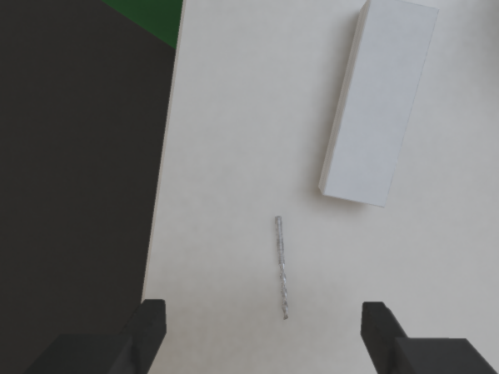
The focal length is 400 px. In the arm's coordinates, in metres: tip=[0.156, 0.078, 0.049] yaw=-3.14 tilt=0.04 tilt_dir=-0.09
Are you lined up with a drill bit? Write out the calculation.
Drill bit: pixel (281, 262)
Where the gripper would land: (269, 259)
Gap right in the image ≈ 0.007 m
Gap up in the image ≈ 0.000 m
Image right, in the arm's axes = (cos(yaw), sin(yaw)) = (cos(-3.14), sin(-3.14)) = (-1.000, -0.002)
Image up, in the arm's axes = (-sin(yaw), cos(yaw)) = (0.002, -1.000)
Move = gap right × image right + gap up × image up = 0.007 × (-1.000, -0.002) + 0.000 × (0.002, -1.000) = (-0.007, 0.000) m
New position = tip + move = (0.156, 0.078) + (-0.007, 0.000) = (0.149, 0.078) m
Distance to move = √((-0.007)² + 0.000²) = 0.007 m
Lined up (within 0.02 m)? 0.007 < 0.02, so yes
